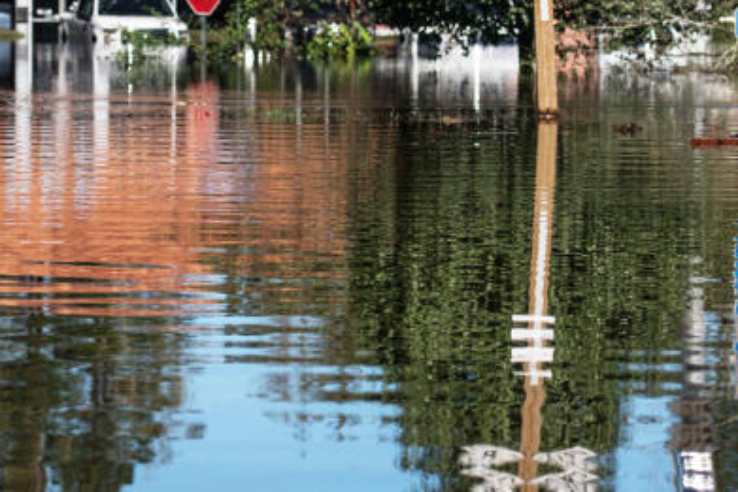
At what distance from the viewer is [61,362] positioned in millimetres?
10385

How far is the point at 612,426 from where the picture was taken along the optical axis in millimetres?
9005

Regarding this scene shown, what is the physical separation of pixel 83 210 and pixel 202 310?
5.21 metres

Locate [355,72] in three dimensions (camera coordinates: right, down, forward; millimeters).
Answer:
(-234, -3072, 47860)

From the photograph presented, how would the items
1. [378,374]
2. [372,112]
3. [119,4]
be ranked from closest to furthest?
[378,374], [372,112], [119,4]

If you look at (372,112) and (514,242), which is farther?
(372,112)

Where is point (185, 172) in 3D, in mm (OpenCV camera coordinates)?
(-1409, -566, 20832)

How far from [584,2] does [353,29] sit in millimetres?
9727

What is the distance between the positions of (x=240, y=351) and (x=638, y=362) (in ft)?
5.24

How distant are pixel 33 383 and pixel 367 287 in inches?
139

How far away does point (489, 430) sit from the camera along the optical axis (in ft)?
29.2

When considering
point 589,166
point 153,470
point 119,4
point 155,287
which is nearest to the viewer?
point 153,470

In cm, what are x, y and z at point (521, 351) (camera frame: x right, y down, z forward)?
(61, 42, 1086)

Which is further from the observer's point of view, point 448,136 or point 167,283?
point 448,136

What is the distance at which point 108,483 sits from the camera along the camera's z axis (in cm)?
801

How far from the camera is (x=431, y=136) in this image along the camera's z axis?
26.2 m

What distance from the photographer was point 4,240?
15.2m

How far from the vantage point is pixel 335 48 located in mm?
56421

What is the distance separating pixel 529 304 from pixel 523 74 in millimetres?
35046

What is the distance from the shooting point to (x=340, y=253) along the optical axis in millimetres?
14728

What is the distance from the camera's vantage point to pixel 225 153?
23.3 meters

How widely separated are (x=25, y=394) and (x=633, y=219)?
25.8ft

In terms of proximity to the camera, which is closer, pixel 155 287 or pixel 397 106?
pixel 155 287
